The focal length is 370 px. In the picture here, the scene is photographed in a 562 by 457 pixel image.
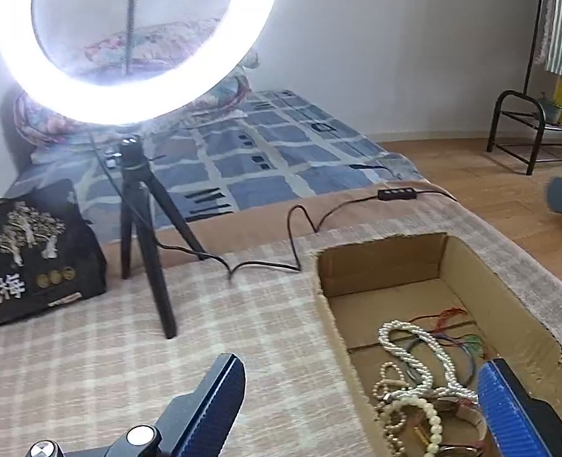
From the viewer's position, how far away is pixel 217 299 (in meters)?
0.412

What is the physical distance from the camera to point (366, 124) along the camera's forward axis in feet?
5.818

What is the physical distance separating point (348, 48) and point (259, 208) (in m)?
1.283

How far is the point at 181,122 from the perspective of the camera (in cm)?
106.3

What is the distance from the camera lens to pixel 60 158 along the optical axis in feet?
3.124

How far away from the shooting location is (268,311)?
39.3 centimetres

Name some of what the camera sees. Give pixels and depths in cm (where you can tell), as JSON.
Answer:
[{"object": "tripod", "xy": [139, 3]}, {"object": "black bag", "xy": [19, 257]}, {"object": "shallow cardboard box", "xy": [514, 300], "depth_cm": 29.4}, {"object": "cream bead bracelet", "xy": [432, 427]}, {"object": "white pearl necklace", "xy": [417, 348]}, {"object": "watch", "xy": [456, 451], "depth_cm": 20.6}]

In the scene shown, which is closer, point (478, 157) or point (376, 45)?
point (376, 45)

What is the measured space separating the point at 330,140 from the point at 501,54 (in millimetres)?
1557

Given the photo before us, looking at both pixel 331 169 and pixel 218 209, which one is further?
pixel 331 169

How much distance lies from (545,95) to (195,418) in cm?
215.6

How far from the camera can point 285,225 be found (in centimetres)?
53.7

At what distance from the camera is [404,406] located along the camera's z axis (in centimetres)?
26.9

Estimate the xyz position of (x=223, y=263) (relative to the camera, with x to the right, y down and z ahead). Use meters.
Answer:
(-0.073, 0.042, 0.466)

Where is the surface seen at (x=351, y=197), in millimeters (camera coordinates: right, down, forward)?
(114, -51, 603)

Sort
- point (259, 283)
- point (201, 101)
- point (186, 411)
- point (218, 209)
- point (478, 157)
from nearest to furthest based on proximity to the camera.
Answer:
1. point (186, 411)
2. point (259, 283)
3. point (218, 209)
4. point (201, 101)
5. point (478, 157)

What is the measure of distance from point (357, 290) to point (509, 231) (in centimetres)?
98.4

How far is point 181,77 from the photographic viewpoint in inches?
12.26
